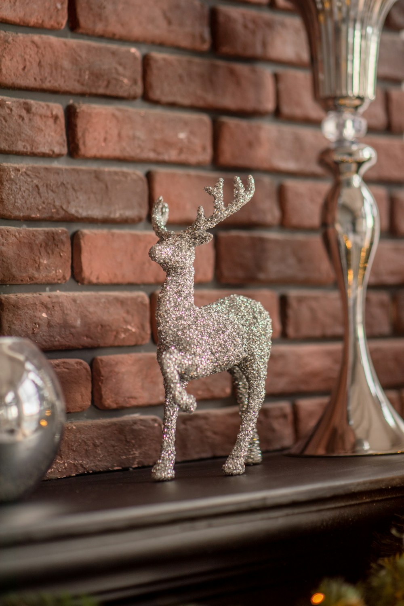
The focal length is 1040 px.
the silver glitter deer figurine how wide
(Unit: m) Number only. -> 0.14
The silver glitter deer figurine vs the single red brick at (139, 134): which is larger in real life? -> silver glitter deer figurine
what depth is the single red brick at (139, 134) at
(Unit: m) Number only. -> 1.50
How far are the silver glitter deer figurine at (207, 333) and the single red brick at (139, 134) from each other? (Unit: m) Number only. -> 0.36
